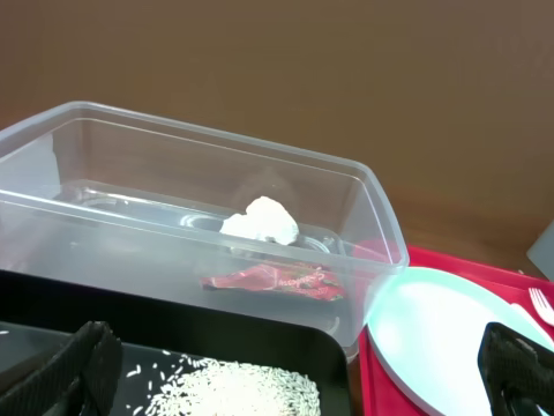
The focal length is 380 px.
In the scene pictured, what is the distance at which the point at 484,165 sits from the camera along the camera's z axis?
0.607m

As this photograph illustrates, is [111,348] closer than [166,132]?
Yes

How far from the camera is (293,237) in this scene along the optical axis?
1.253ft

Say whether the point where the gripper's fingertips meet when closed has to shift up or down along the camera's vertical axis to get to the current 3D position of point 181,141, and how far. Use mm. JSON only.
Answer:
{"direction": "up", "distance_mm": 104}

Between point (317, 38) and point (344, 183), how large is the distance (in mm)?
238

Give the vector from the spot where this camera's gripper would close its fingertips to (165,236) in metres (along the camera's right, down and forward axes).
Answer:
(-0.077, -0.016, 0.152)

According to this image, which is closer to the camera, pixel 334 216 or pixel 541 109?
pixel 334 216

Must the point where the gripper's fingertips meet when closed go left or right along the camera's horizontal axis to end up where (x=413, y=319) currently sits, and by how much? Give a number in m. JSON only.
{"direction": "right", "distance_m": 0.128}

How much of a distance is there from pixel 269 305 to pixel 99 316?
12.0 centimetres

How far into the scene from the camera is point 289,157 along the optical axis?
0.403 m

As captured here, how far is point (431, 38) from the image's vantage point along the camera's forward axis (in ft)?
1.682

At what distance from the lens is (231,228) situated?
14.82 inches

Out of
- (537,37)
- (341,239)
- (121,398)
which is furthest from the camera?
(537,37)

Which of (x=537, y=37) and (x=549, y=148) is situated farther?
(x=549, y=148)

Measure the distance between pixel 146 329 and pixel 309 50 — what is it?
0.426 m

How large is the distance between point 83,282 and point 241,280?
0.376ft

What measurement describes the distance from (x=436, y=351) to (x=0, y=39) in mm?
676

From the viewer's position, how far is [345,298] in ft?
0.892

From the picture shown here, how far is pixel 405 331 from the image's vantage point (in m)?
0.340

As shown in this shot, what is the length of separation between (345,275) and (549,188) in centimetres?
57.2

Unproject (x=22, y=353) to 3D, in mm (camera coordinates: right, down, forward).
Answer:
(-170, 97, 261)

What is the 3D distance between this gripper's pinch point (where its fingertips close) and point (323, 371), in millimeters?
194

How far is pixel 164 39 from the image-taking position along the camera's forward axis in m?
0.533

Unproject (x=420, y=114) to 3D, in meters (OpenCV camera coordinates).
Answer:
(0.224, -0.145, 0.569)

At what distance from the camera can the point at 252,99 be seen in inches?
22.42

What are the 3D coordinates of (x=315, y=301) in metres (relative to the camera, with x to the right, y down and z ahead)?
(0.029, 0.068, 0.273)

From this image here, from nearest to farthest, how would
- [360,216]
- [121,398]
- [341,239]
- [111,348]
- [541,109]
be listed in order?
[111,348], [121,398], [360,216], [341,239], [541,109]
